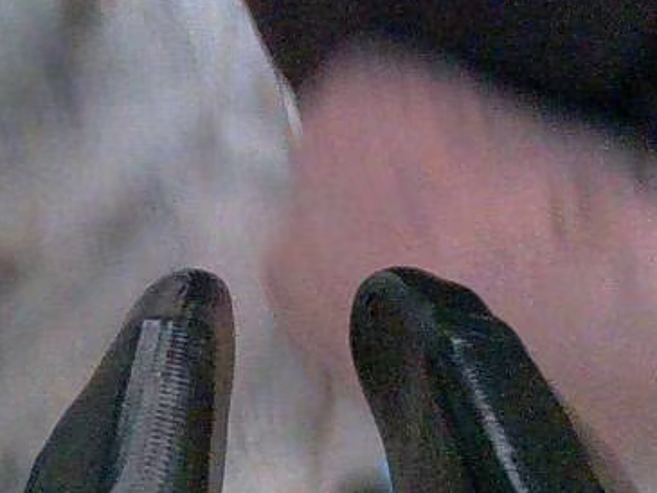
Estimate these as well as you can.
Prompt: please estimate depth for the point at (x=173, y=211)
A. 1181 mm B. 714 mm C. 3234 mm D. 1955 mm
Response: B. 714 mm

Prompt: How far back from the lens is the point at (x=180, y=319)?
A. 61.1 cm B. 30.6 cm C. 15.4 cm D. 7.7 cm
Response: D. 7.7 cm

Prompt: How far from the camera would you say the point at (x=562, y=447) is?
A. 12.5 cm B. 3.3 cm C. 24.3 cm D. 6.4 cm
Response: D. 6.4 cm

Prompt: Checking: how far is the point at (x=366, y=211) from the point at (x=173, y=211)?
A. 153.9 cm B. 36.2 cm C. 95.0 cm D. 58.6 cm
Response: B. 36.2 cm

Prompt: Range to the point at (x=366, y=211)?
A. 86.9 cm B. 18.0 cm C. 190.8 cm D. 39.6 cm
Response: D. 39.6 cm

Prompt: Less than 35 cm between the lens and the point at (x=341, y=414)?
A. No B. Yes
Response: A. No

